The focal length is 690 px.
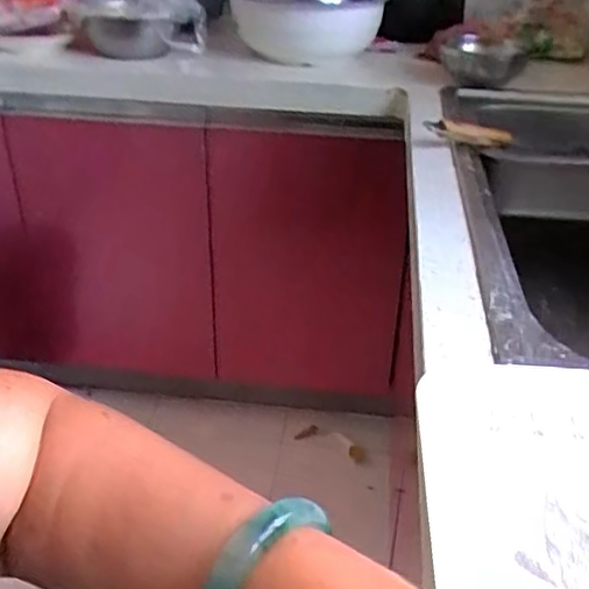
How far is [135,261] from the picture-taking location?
55.38 inches

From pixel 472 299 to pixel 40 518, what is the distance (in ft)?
1.20

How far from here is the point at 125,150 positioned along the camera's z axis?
1307 mm

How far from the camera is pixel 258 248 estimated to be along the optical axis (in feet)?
4.36

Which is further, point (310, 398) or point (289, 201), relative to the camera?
point (310, 398)

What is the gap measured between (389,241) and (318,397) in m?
0.45

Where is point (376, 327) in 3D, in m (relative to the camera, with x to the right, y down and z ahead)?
(0.175, 0.071, 1.475)

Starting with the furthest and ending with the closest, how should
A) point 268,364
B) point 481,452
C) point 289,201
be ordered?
1. point 268,364
2. point 289,201
3. point 481,452

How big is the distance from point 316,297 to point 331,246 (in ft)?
0.42

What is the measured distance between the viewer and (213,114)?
3.743 feet

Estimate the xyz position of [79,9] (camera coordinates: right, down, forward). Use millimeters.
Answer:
(-337, -446, 1090)

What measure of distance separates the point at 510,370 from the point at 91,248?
1119 mm

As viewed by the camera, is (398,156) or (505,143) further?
(398,156)

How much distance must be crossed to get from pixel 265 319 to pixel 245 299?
67mm

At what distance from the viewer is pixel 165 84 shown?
114.7cm

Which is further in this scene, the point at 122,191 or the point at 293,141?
the point at 122,191

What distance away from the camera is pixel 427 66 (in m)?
1.19

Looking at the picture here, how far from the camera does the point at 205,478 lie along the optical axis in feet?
0.98

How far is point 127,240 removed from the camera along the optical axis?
1.39 meters

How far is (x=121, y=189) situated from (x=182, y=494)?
1134mm

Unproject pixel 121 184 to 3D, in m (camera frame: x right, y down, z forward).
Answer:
(-0.333, -0.212, 1.344)

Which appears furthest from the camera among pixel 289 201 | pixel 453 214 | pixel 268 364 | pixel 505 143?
pixel 268 364

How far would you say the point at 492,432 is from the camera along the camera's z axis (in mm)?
414
